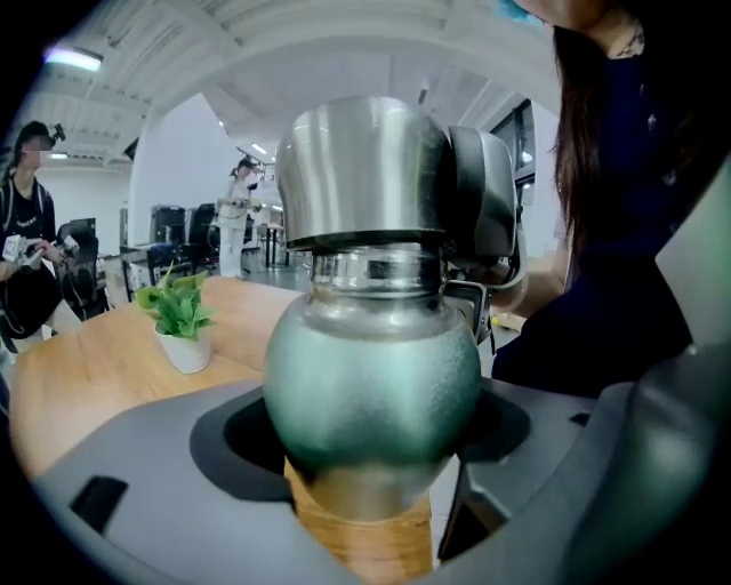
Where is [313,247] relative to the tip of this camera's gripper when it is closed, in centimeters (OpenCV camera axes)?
(-2.6, -6.7, -5.6)

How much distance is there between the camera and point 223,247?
1.877 metres

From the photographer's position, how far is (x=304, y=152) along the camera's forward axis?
43mm

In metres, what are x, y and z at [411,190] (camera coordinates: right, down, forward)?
(0.012, -0.028, 0.044)

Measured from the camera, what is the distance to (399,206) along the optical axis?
45 mm

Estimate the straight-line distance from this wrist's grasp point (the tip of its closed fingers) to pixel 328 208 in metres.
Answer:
0.102

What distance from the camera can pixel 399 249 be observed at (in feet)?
0.161

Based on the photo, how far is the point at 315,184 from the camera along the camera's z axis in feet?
0.151

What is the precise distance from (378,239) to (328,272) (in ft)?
0.061

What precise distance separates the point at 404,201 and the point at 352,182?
0.051 ft

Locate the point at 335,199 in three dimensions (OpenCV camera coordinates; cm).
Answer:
(-0.9, -2.6, 4.6)

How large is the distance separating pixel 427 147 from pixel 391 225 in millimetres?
28

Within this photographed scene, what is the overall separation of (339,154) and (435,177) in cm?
2.9

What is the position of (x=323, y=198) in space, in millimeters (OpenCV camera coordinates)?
(-13, -27, 46)

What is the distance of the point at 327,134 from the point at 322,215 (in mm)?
24

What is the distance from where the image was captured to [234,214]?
5.925 feet

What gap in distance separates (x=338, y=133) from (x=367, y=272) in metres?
0.041

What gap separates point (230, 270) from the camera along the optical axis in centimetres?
201.3

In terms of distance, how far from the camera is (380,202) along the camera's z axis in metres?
0.044

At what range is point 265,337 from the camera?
0.323 m
